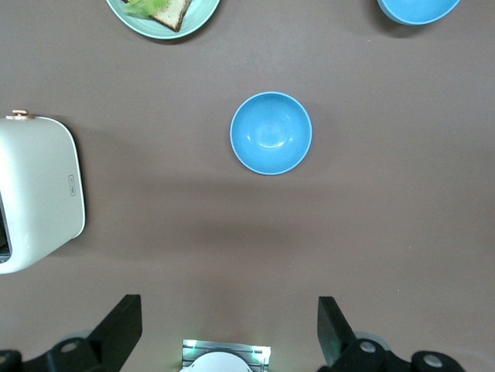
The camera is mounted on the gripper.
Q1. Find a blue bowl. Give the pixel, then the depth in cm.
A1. x=271, y=133, 53.6 cm

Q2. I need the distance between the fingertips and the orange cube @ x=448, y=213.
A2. Not found.

